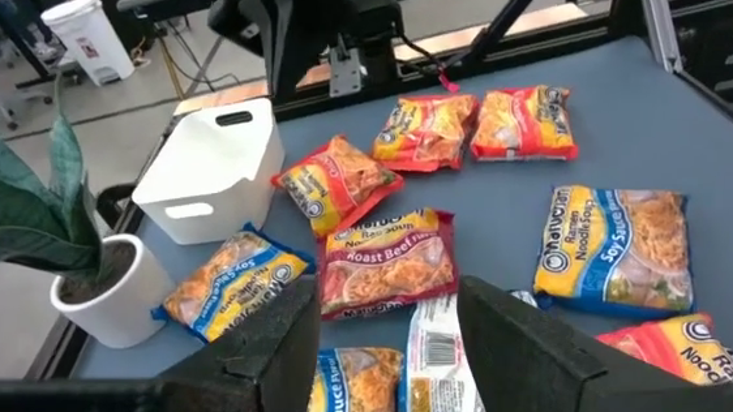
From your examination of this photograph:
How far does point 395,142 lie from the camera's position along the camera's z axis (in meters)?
0.53

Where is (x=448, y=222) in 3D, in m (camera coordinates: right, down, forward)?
(0.083, 0.017, 0.436)

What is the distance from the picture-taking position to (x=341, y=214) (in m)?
0.46

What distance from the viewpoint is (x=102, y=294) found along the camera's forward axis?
1.268 feet

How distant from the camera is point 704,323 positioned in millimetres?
284

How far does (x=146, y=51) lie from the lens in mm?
3728

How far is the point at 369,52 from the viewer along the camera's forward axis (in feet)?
2.13

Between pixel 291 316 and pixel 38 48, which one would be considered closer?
pixel 291 316

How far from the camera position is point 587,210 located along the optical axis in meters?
0.38

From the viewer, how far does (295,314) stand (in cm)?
7.9

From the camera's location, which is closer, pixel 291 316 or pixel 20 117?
pixel 291 316

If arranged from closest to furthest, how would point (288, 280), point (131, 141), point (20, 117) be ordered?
point (288, 280) → point (131, 141) → point (20, 117)

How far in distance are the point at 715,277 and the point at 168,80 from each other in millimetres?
3653

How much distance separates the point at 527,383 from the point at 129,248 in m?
0.44

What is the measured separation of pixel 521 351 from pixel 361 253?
0.32 meters

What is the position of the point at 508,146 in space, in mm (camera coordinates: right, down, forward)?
(159, -67, 483)

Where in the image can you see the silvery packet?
[433,373]

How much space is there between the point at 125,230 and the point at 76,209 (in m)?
0.21
